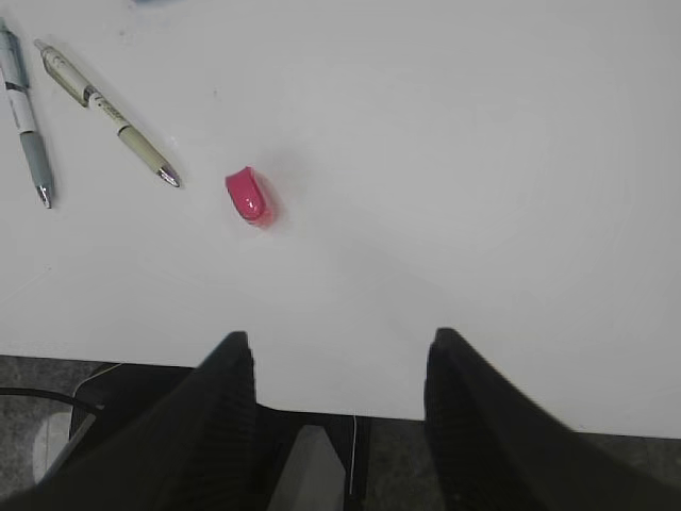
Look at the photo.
The left/right displacement of the small red pencil sharpener relative to the tool tip is 53 millimeters to the left.
Seen from the camera, the small red pencil sharpener lies at a depth of 331 millimeters.
